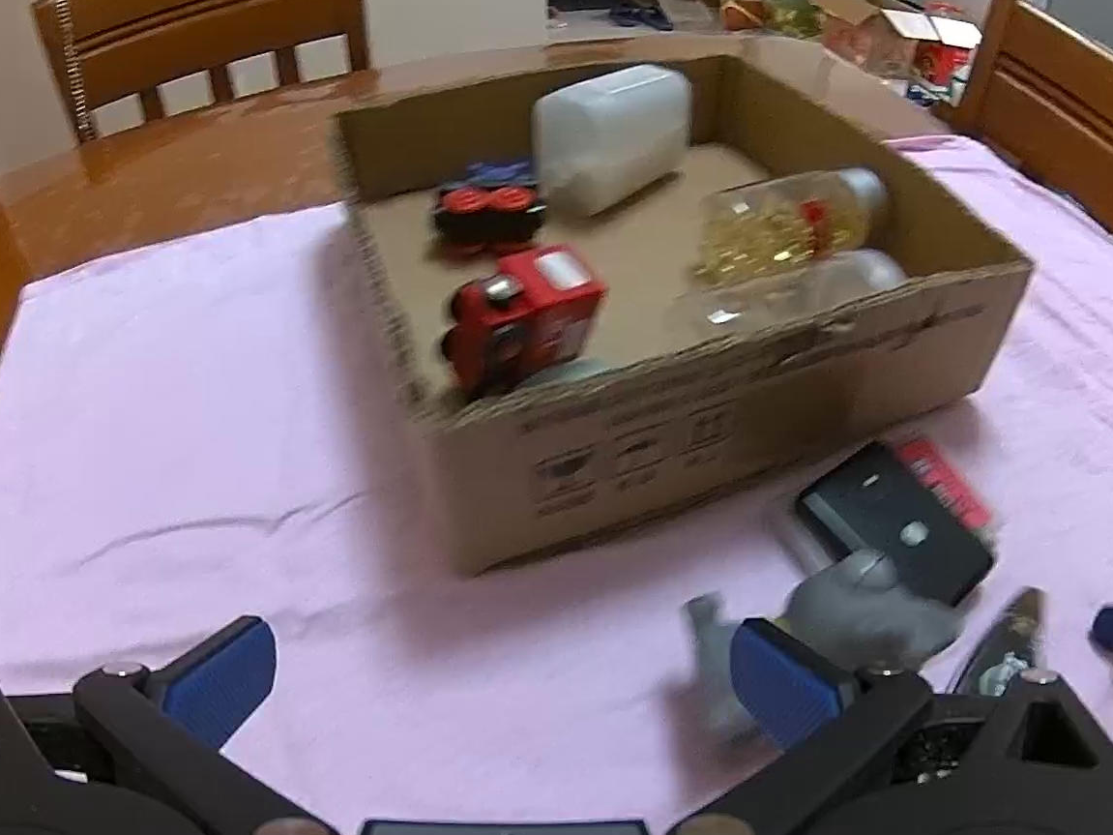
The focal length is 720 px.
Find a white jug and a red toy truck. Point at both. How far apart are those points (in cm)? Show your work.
White jug: at (614, 126), depth ≈ 32.1 cm
Red toy truck: at (527, 317), depth ≈ 23.1 cm
Gap in the image plane ≈ 12.3 cm
Depth gap = 32.1 - 23.1 = 9.0 cm
Distance = √(gap in the image plane² + depth gap²) = √(12.3² + 9.0²) = 15.2 cm
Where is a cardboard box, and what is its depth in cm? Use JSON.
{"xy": [705, 423], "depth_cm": 21.5}
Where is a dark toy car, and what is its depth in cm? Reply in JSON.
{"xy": [491, 209], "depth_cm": 31.4}
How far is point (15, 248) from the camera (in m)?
0.415
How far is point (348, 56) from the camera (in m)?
0.732
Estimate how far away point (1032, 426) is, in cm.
26.7
